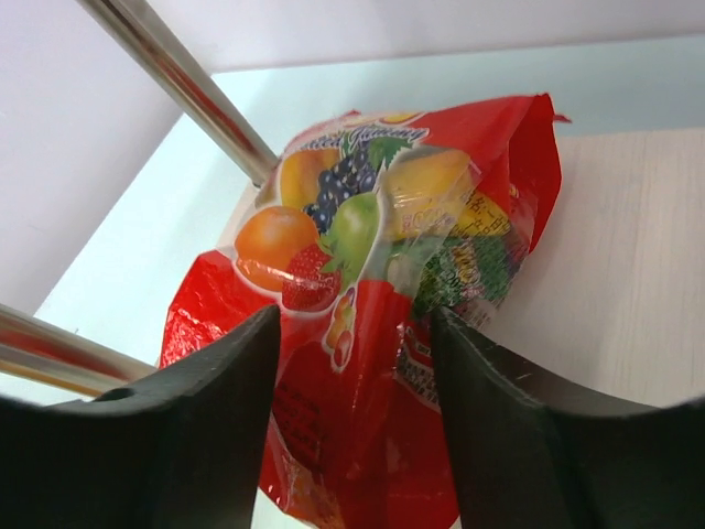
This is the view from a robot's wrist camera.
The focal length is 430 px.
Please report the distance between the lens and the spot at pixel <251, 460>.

11.0 centimeters

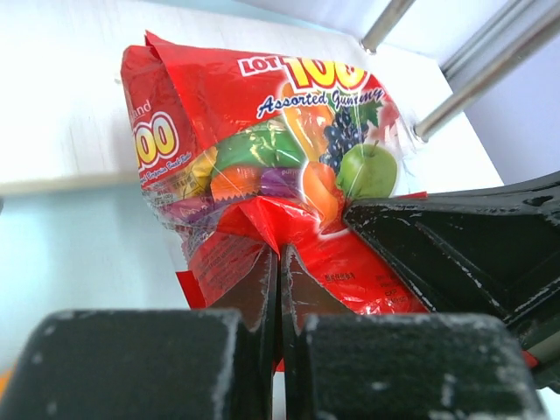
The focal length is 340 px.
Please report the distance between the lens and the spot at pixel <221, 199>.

14.1 centimeters

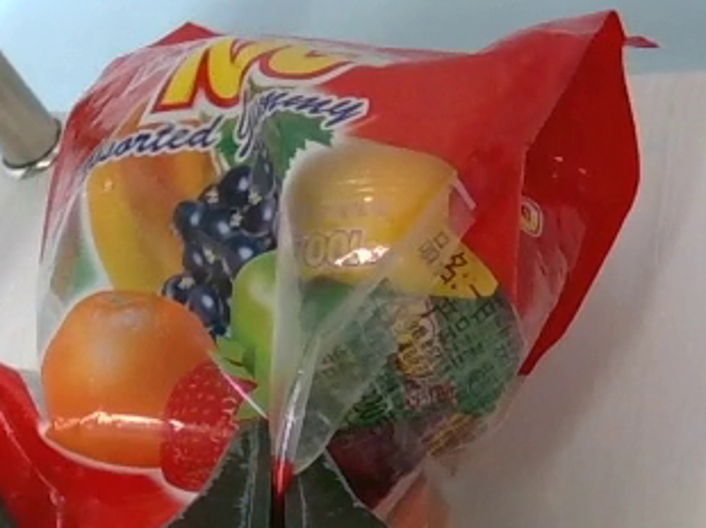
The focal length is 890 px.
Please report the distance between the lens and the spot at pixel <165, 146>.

15.8 centimeters

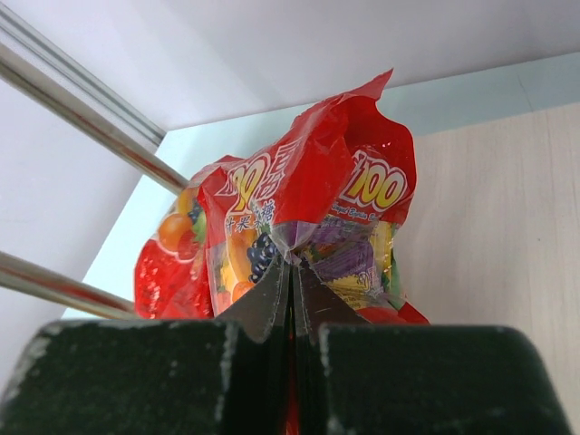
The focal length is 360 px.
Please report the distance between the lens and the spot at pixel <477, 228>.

22.6 centimeters

